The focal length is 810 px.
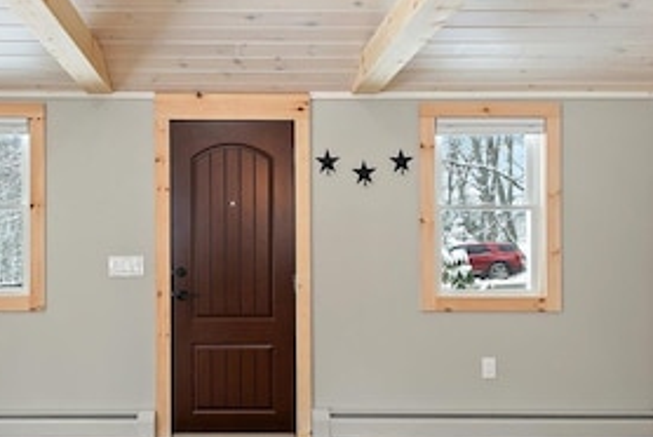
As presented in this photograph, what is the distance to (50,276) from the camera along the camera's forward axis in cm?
477

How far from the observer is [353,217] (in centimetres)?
509

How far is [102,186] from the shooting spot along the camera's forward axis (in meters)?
4.85

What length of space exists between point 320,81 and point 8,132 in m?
1.95

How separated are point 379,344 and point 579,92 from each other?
197cm

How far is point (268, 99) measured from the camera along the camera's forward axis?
5.03 meters

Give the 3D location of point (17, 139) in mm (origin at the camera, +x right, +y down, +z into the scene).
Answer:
(-1935, -495, 4859)

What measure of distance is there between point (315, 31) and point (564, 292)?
7.40ft

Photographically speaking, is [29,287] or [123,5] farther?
[29,287]

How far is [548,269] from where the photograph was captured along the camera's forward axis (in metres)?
5.23

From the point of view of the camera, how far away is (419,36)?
12.4ft

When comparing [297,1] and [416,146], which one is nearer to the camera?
[297,1]

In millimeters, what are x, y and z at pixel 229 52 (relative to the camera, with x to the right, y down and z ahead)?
(-562, -936, 4567)

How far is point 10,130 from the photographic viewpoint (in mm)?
4801

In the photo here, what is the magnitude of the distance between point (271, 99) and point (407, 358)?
1.80m

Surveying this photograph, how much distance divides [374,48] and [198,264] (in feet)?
5.65

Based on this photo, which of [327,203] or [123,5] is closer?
[123,5]

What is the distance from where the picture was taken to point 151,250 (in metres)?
4.89

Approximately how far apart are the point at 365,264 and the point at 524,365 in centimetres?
116

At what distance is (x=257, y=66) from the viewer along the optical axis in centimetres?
473

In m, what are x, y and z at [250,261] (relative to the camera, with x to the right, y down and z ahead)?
(-0.49, 0.27, 5.05)
